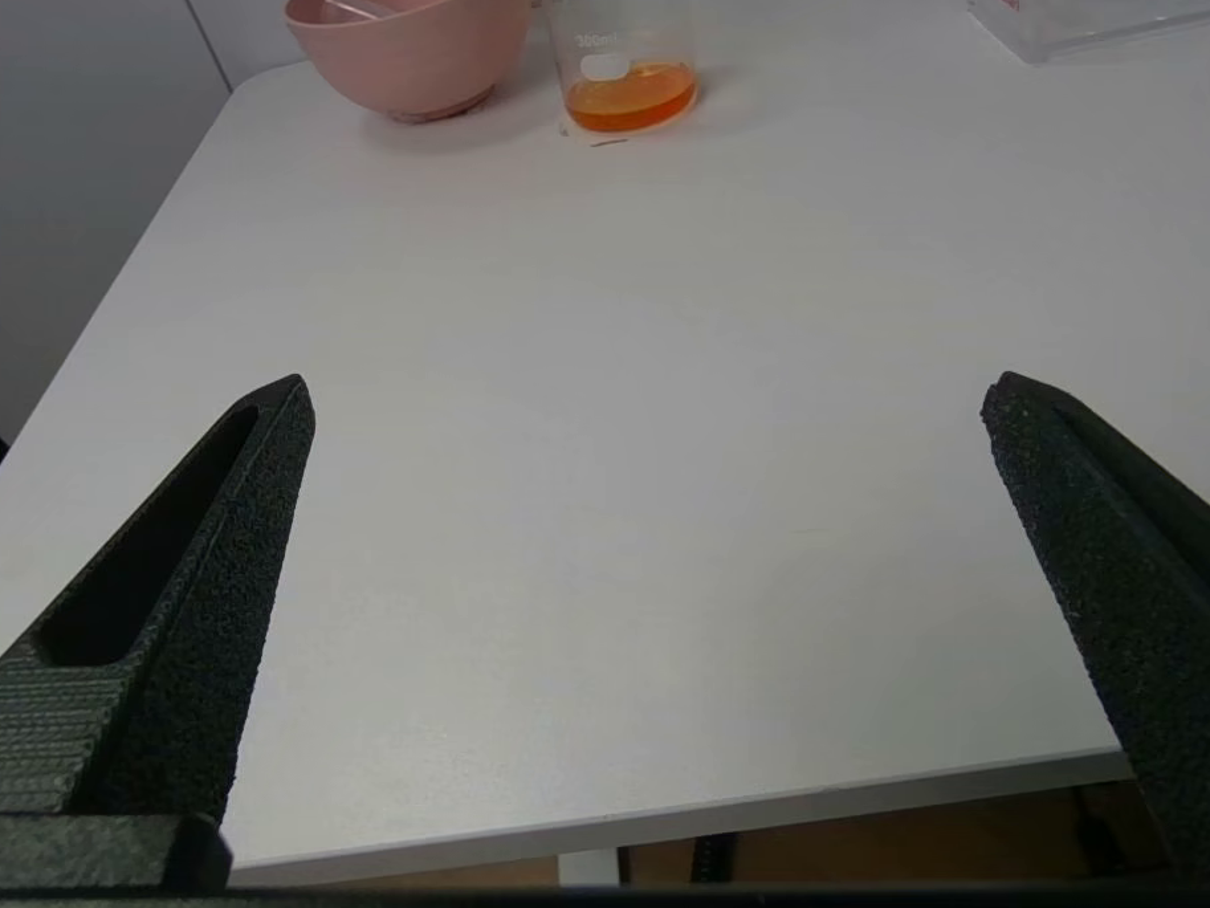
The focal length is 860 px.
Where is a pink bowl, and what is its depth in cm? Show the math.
Pixel: (420, 60)
Edges: (297, 39), (524, 39)
Size in pixels = 524 - 297 = 227 px
Actual size: about 12.8 cm
Distance from the camera = focal length * actual size / size in pixels = 860 * 12.8 / 227 = 48.5 cm
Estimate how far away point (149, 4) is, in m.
0.623
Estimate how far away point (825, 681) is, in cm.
22.6
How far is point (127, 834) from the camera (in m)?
0.060
